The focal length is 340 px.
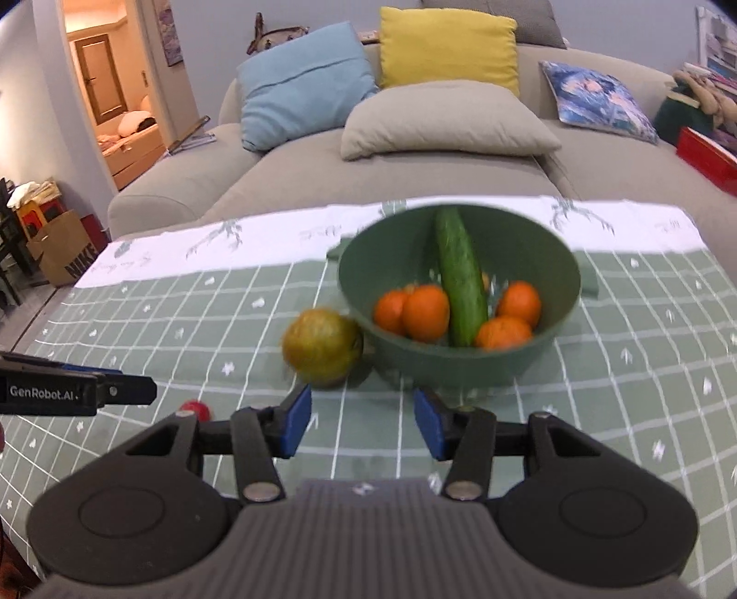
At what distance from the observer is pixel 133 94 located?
3444 mm

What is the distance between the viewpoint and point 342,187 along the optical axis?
605 mm

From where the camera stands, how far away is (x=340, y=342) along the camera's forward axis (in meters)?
0.262

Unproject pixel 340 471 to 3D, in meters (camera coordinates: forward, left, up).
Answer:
(0.238, 0.017, -0.119)

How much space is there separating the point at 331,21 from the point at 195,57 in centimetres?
65.5

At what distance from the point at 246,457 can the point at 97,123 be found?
547.8cm

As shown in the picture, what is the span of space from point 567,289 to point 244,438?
26.1 cm

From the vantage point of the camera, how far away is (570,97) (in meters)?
0.713

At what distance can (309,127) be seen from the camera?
916 millimetres

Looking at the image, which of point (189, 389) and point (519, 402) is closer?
point (519, 402)

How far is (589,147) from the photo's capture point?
0.642 metres

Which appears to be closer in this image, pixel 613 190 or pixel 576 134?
pixel 613 190

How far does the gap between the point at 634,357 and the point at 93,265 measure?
3.090ft

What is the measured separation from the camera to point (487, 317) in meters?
0.280

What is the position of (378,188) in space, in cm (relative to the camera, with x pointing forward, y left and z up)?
(57.9, -2.7, 21.4)

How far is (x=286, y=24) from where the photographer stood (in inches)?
39.48

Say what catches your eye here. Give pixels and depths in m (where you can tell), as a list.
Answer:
- yellow-green round fruit [323,347]: 0.259 m
- green bowl [476,366]: 0.212 m
- grey sofa [415,166]: 0.619 m
- cucumber [461,277]: 0.287 m
- paper bag [65,249]

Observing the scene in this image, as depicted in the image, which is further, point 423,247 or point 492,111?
point 492,111
